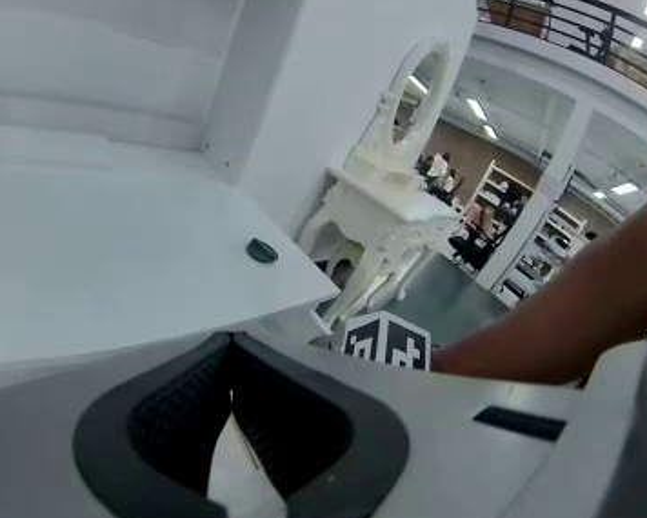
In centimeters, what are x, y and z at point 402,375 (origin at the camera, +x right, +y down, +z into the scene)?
(2.4, 3.4, 8.5)

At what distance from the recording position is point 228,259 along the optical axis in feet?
1.344

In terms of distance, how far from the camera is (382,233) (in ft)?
3.971

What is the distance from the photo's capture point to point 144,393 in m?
0.058

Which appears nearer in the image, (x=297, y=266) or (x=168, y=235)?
(x=168, y=235)

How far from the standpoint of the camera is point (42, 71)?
0.952 ft

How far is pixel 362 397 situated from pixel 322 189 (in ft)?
4.485

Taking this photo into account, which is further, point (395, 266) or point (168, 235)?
point (395, 266)

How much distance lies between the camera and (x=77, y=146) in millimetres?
392

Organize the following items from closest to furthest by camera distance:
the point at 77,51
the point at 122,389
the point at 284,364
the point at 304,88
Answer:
the point at 122,389, the point at 284,364, the point at 77,51, the point at 304,88

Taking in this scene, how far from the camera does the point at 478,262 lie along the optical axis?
3709mm

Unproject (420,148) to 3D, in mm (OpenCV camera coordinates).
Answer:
(723, -746, 1913)

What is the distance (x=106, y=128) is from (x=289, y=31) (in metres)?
0.507

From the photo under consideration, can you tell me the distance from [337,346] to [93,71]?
2.398 ft

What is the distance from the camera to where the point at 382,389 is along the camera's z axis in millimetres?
78

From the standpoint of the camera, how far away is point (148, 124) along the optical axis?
0.551 meters

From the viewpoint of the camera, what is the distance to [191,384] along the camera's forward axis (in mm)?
78

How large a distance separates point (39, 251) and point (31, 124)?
0.440m

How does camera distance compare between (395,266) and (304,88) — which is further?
(395,266)

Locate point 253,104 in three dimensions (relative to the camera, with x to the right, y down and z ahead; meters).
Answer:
(-0.148, -0.362, 0.567)

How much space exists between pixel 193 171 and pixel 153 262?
0.364 m

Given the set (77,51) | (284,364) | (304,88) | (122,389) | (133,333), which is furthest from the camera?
(304,88)

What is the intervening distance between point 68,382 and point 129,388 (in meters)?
0.019
